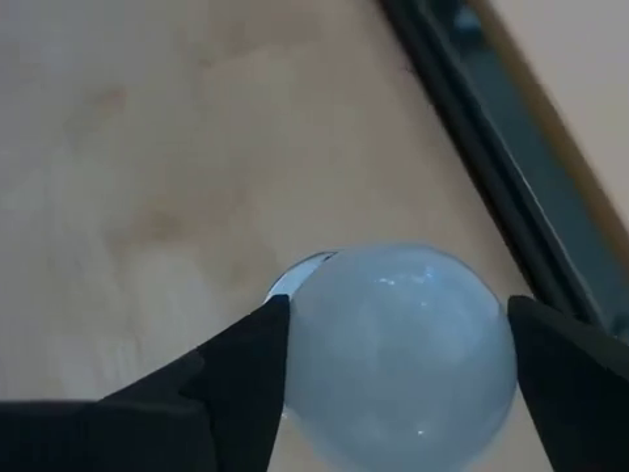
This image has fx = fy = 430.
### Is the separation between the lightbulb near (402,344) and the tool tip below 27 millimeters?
yep

